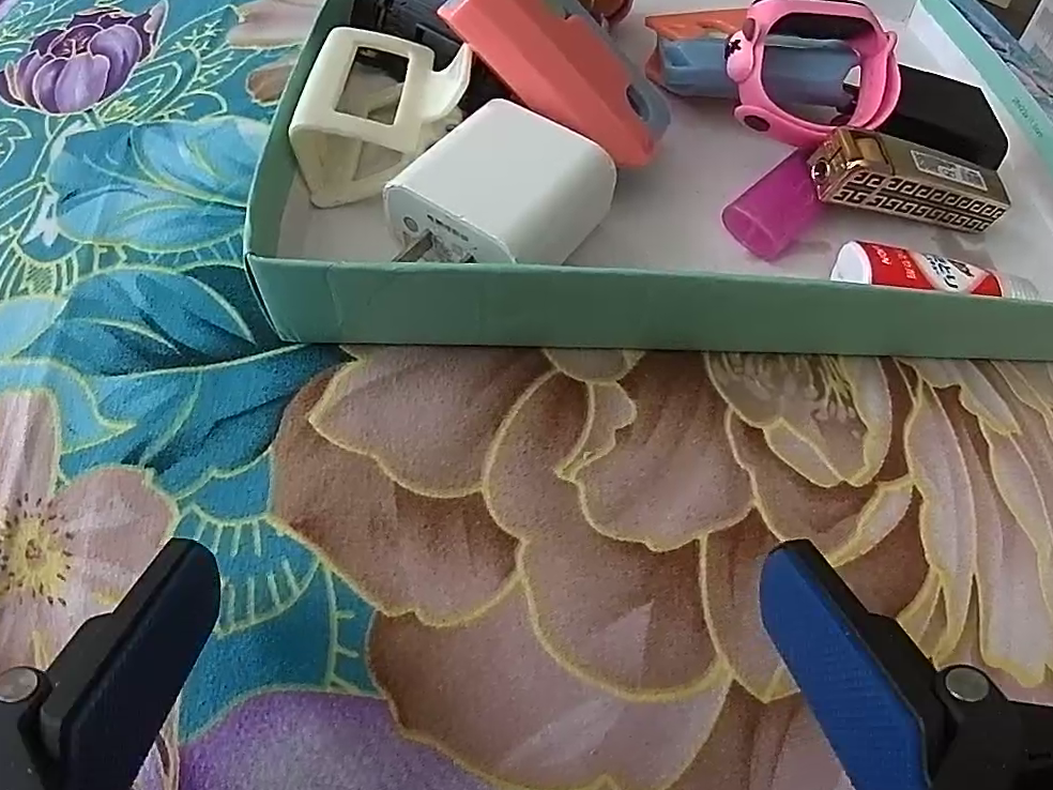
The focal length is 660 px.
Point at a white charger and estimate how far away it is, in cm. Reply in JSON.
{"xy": [499, 197], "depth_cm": 14.5}
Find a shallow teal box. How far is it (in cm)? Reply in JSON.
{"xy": [702, 320], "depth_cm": 14.4}
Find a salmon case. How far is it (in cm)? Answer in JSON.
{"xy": [552, 52], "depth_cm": 15.5}
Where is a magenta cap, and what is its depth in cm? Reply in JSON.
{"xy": [772, 208], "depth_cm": 16.9}
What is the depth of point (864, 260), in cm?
14.7
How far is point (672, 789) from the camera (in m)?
0.10
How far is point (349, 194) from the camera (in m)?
0.17
